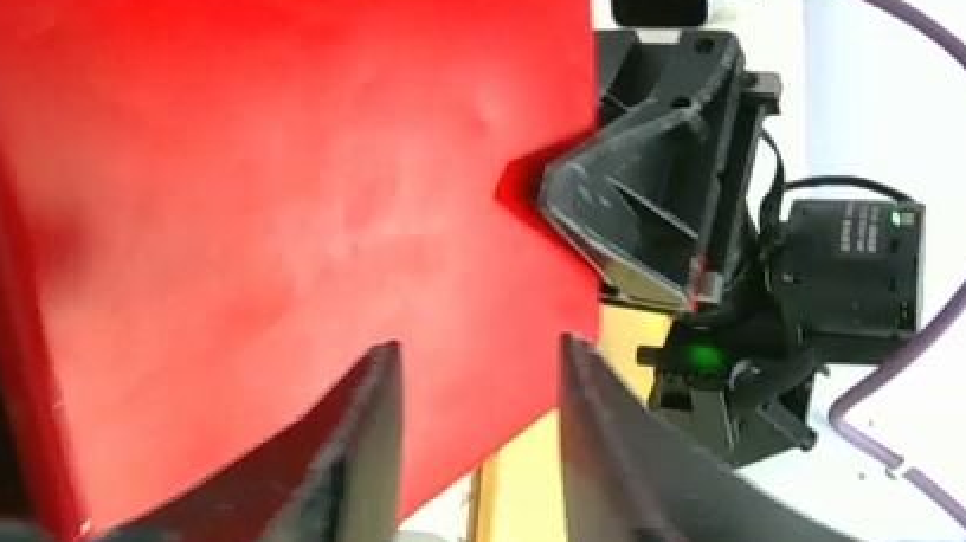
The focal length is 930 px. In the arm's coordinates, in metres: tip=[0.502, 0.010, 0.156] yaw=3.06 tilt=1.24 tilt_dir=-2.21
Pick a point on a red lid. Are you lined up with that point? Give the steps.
Red lid: at (252, 3)
Going straight down, the gripper lands at: (218, 343)
Error right in the picture ≈ -0.003 m
Error up in the picture ≈ 0.066 m
Picture right, in the arm's axes = (cos(yaw), sin(yaw)) = (cos(3.06), sin(3.06)) = (-0.997, 0.082)
Picture up, in the arm's axes = (-sin(yaw), cos(yaw)) = (-0.082, -0.997)
Move = error right × picture right + error up × picture up = -0.003 × (-0.997, 0.082) + 0.066 × (-0.082, -0.997) = (-0.002, -0.066) m
New position = tip + move = (0.502, 0.010) + (-0.002, -0.066) = (0.500, -0.056) m
Distance to move = √((-0.002)² + (-0.066)²) = 0.066 m
Lined up (within 0.02 m)? 0.066 ≥ 0.02, so no
